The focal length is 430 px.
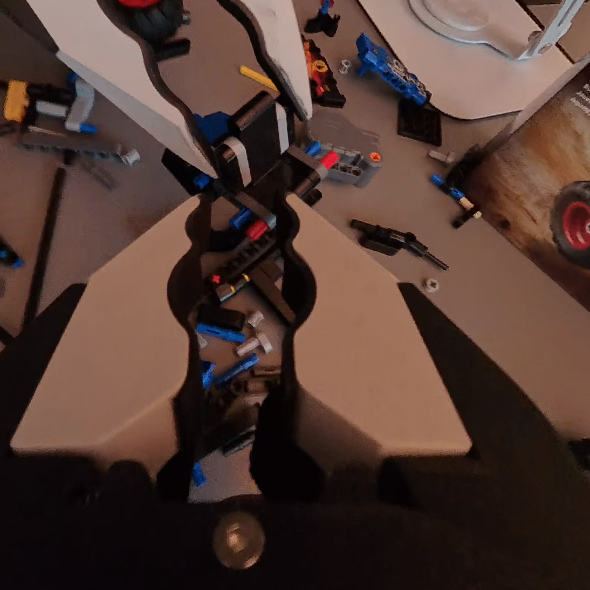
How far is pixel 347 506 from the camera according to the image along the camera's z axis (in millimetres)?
58

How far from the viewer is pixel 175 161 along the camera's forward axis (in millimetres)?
172

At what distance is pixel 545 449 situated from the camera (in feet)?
0.236

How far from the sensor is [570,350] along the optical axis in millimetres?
278

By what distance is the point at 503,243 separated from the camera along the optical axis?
294 mm

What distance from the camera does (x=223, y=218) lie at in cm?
23.7

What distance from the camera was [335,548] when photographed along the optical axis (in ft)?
0.177

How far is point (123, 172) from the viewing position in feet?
0.757

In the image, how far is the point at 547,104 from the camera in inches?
8.90
